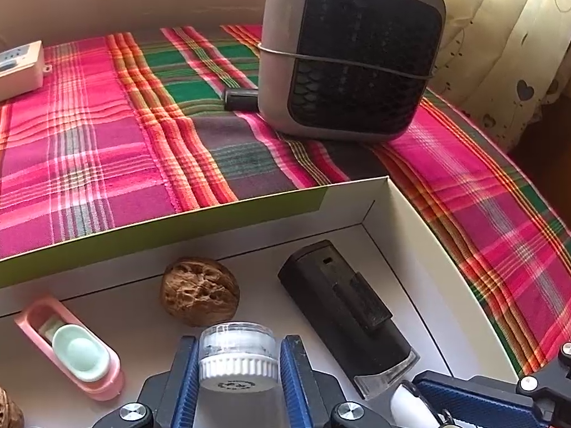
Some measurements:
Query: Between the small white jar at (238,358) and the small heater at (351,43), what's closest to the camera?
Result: small white jar
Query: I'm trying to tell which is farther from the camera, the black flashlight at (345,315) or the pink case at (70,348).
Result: black flashlight
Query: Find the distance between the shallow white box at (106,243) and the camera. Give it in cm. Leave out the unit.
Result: 11.7
